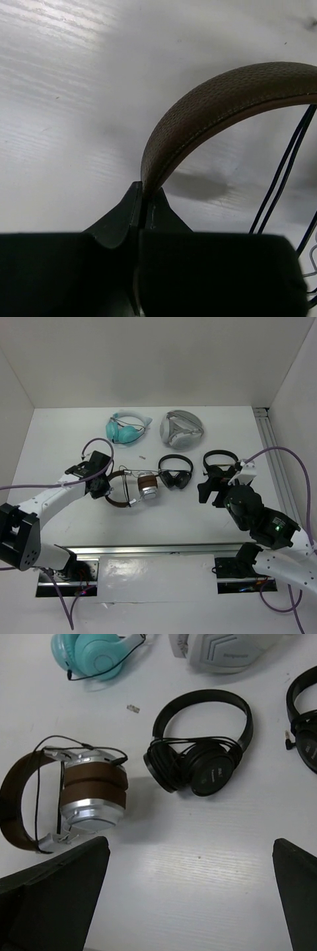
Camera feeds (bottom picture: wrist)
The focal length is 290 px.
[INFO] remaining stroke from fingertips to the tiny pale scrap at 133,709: 37 cm.
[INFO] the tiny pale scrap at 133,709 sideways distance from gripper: Left by 11 cm.
